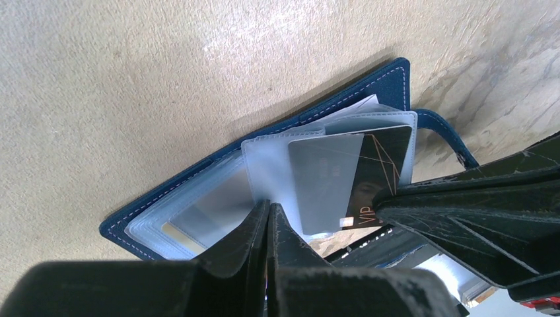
what depth is pixel [79, 246] at
About 12.9 cm
Is it pixel [102, 192] or pixel [195, 18] that's closer to the camera?
Pixel [195, 18]
Looking at this photo, what's the depth of pixel [150, 215]?
About 13.4 cm
Now determine: pixel [210, 142] or pixel [188, 78], which is farther from the camera?
Pixel [210, 142]
